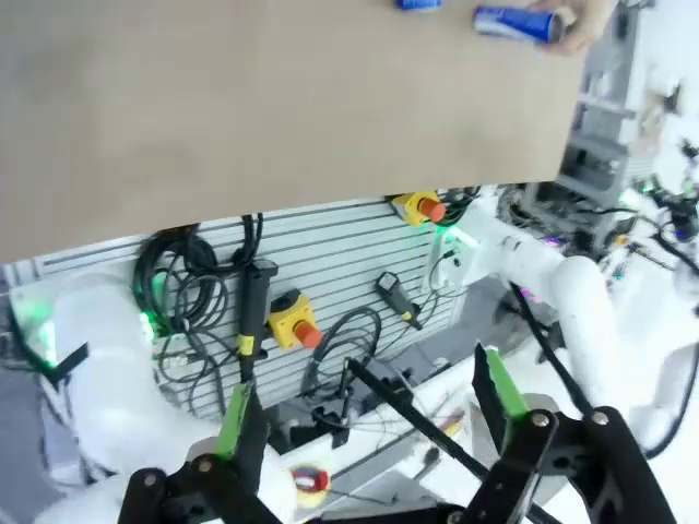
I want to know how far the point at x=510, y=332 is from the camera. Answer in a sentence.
Seen from the camera, the point at x=510, y=332 lies at a depth of 401.2 cm.

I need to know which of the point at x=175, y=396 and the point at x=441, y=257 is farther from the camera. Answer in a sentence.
Comparing the point at x=175, y=396 with the point at x=441, y=257, the object at greater depth is the point at x=441, y=257.

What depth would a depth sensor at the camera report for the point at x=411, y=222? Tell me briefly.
The point at x=411, y=222 is at a depth of 77.5 cm.

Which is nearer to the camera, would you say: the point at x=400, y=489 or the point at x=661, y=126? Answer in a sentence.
In the comparison between the point at x=400, y=489 and the point at x=661, y=126, the closer to the camera is the point at x=400, y=489.

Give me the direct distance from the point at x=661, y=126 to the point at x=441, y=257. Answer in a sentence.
Measured point to point, the point at x=661, y=126 and the point at x=441, y=257 are 233.7 cm apart.

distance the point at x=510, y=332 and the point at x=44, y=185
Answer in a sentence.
The straight-line distance between the point at x=510, y=332 and the point at x=44, y=185 is 430.4 cm.

